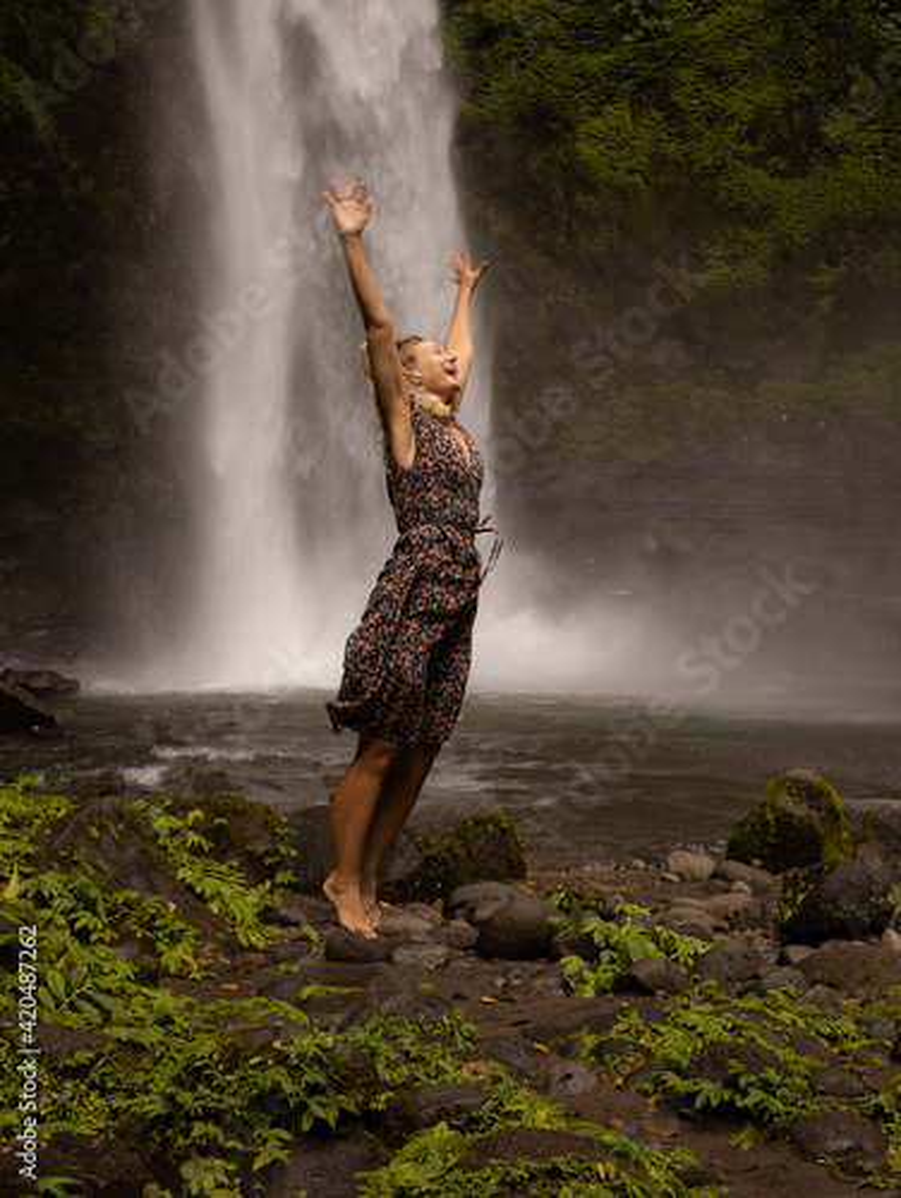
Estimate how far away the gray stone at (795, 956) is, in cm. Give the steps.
Opposite edges: (782, 949), (814, 952)
Real size: about 11.0 cm
Size in the image = sqrt((814 - 782)^2 + (952 - 949)^2) = 32 px
Focal length: about 1120 px
Distance = focal length * real size / size in the image = 1120 * 11.0 / 32 = 385.0 cm
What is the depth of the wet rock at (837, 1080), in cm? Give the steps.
Opposite edges: (809, 1081), (863, 1083)
Real size: about 12.2 cm
Size in the image = sqrt((863 - 809)^2 + (1083 - 1081)^2) = 54 px
Distance = focal length * real size / size in the image = 1120 * 12.2 / 54 = 253.0 cm
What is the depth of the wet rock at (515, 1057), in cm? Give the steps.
Opposite edges: (484, 1037), (538, 1071)
Real size: about 15.5 cm
Size in the image = sqrt((538 - 484)^2 + (1071 - 1037)^2) = 64 px
Distance = focal length * real size / size in the image = 1120 * 15.5 / 64 = 271.2 cm
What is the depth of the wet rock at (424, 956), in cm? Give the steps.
Opposite edges: (390, 953), (450, 955)
Real size: about 20.0 cm
Size in the image = sqrt((450 - 390)^2 + (955 - 953)^2) = 60 px
Distance = focal length * real size / size in the image = 1120 * 20.0 / 60 = 373.3 cm
